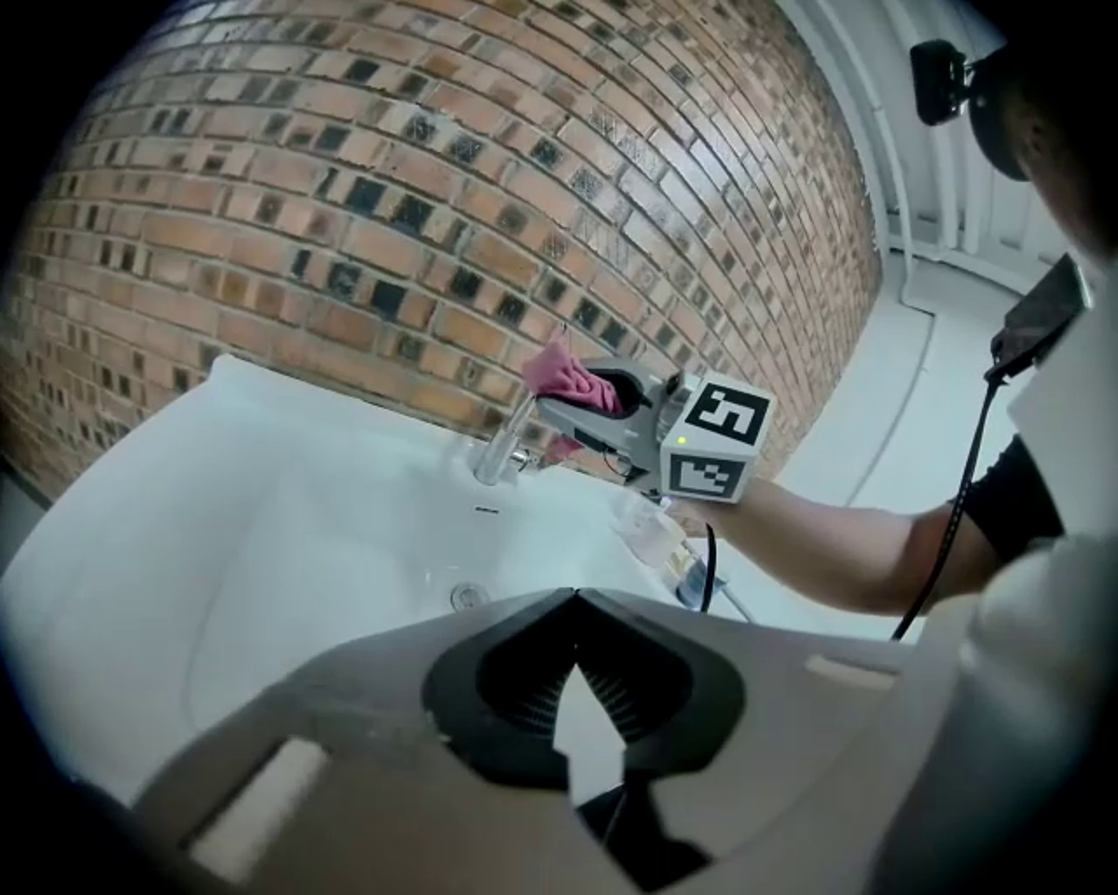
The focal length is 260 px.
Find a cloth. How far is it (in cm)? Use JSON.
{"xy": [552, 374], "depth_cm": 22.9}
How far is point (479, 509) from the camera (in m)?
0.425
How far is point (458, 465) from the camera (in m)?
0.447
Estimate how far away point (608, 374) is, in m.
0.252
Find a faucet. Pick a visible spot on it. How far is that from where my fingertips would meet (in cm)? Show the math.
Where the fingertips would meet: pixel (582, 573), depth ≈ 11.0 cm
Faucet: pixel (502, 451), depth ≈ 43.3 cm
Forward = object depth - fingertip depth = 43.3 - 11.0 = 32.3 cm
Right of the fingertips ≈ -11.2 cm
Down from the fingertips ≈ -5.4 cm
Distance = √(forward² + right² + down²) = √(32.3² + (-11.2)² + (-5.4)²) = 34.6 cm
